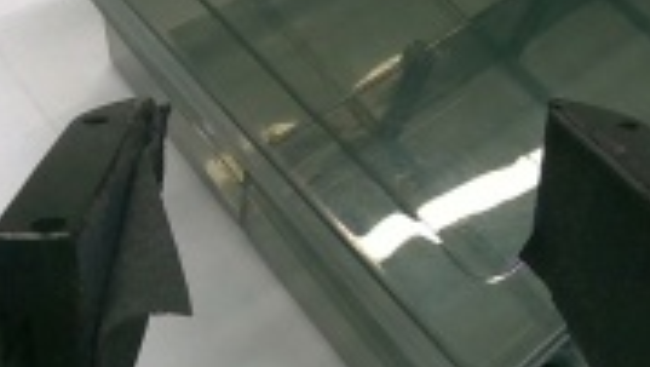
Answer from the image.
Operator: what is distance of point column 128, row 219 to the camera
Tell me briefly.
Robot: The range from the camera to point column 128, row 219 is 8.9 centimetres.
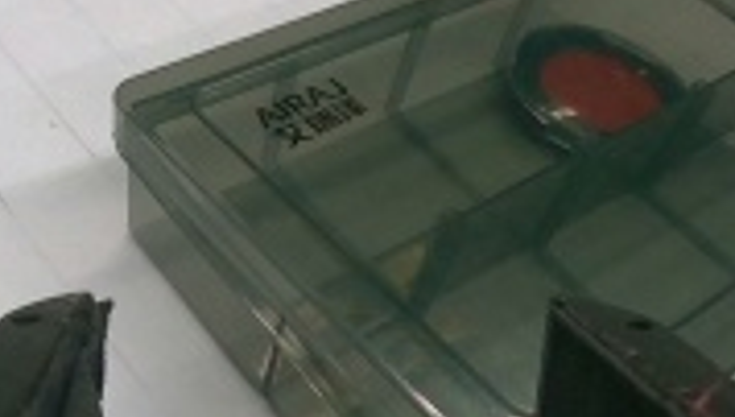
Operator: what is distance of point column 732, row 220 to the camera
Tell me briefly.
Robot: The range from the camera to point column 732, row 220 is 29.1 centimetres.
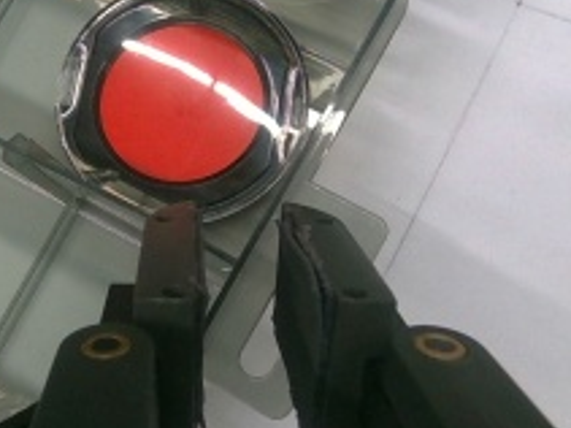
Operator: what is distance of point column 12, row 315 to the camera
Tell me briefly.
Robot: The range from the camera to point column 12, row 315 is 13.7 centimetres.
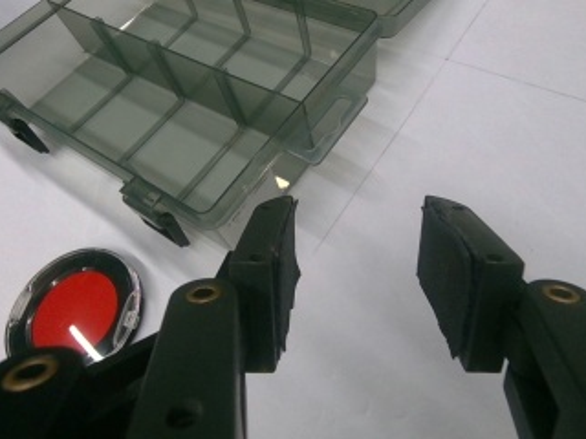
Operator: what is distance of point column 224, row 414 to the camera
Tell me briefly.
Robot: The range from the camera to point column 224, row 414 is 5.0 centimetres.
